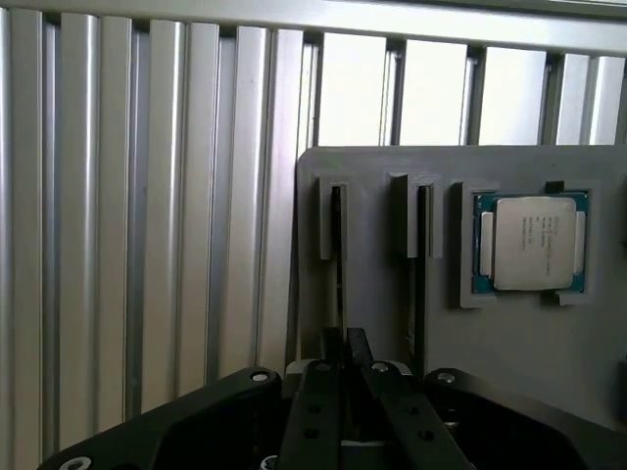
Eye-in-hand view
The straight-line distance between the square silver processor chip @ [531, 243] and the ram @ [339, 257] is 9 centimetres.
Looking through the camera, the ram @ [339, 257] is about 17 centimetres away.
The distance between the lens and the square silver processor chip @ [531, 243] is 17 centimetres.
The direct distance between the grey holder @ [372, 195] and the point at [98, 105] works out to 14 centimetres.
